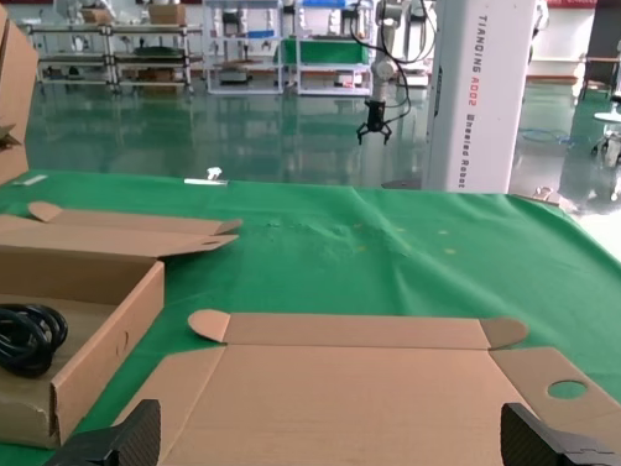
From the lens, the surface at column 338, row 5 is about 5.29 meters away.
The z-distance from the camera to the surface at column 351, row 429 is 0.31 meters.
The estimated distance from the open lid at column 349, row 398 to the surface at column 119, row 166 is 3.23 meters.
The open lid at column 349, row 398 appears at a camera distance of 0.35 meters.
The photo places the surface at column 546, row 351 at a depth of 0.42 meters.
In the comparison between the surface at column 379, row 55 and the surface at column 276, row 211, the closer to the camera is the surface at column 276, row 211.
